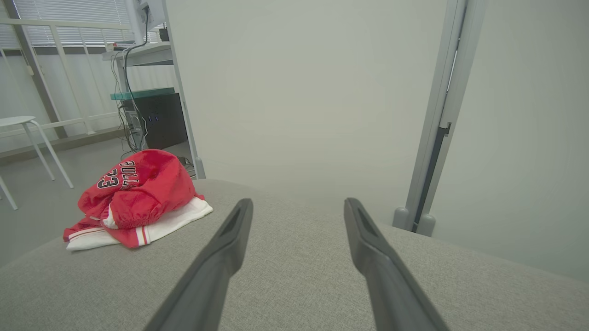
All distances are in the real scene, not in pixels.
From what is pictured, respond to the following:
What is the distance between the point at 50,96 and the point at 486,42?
3.307 m

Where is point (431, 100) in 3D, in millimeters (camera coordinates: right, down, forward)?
(336, -204, 549)

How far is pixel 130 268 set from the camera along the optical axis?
32.1 cm

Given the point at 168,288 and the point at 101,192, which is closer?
the point at 168,288

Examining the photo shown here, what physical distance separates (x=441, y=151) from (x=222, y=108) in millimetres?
802

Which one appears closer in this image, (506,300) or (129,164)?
(506,300)

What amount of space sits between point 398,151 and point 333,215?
0.325 meters

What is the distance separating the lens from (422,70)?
0.533 metres

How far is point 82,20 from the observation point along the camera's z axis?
225.5cm

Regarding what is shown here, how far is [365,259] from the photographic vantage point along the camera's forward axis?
0.262 feet

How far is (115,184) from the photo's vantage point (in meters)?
0.381

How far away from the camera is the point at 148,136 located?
6.749ft

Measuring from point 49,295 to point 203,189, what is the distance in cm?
32.7

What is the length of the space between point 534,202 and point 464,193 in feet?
0.466

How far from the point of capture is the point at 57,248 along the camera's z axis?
0.372 meters

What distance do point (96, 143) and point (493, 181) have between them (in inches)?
134.05

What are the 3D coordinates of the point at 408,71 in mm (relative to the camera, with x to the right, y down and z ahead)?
(279, -277, 550)

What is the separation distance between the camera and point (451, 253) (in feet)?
1.157

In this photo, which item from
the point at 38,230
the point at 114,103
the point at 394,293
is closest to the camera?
the point at 394,293

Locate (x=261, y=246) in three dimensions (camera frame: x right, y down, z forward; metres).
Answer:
(-0.052, 0.097, 0.352)

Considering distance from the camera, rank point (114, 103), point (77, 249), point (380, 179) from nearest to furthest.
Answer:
point (77, 249)
point (380, 179)
point (114, 103)

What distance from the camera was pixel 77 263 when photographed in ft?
1.105

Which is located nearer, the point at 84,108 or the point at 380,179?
the point at 380,179
